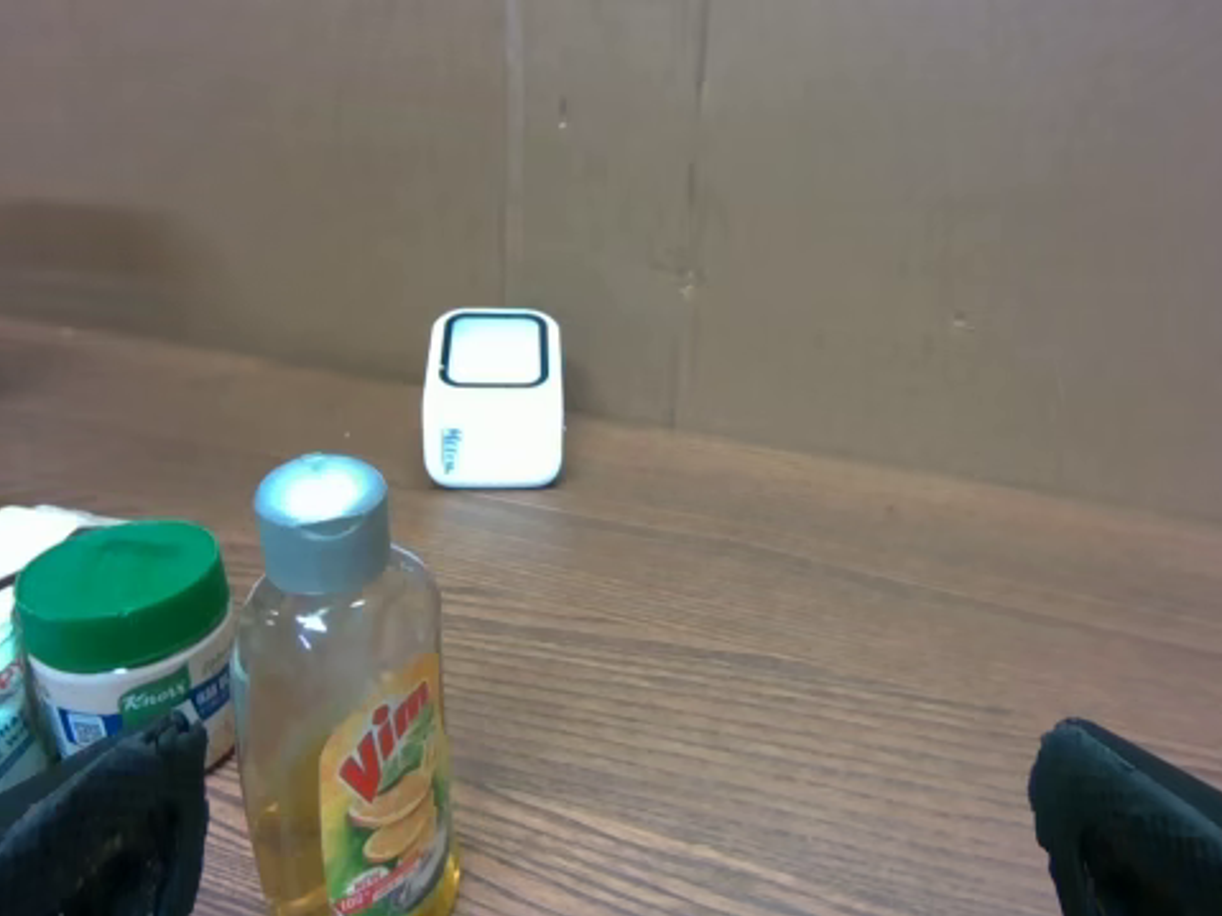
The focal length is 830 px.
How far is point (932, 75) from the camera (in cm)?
50.6
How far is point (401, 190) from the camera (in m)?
0.660
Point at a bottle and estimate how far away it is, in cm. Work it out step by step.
Pixel: (338, 690)
Edges: (236, 695), (439, 680)
Apparent size = √((439 − 236)² + (695 − 680)²) = 204 px
True size ≈ 5.3 cm
Distance from the camera = focal length × true size / apparent size = 830 × 5.3 / 204 = 21.6 cm
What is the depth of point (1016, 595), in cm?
46.5
